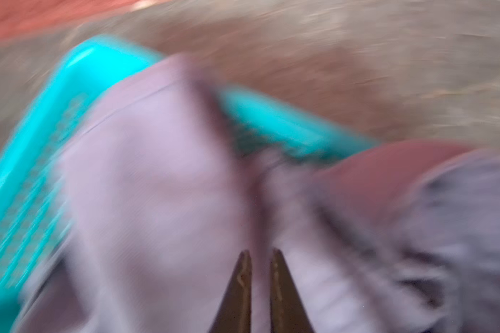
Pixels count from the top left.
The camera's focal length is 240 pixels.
(1) Give me the side offset to the trousers near (147, 180), measured from the fingertips.
Solution: left by 2.7 in
(2) how far forward along the gripper's axis is the trousers near (147, 180) relative to the finger tips
Solution: ~2.3 in
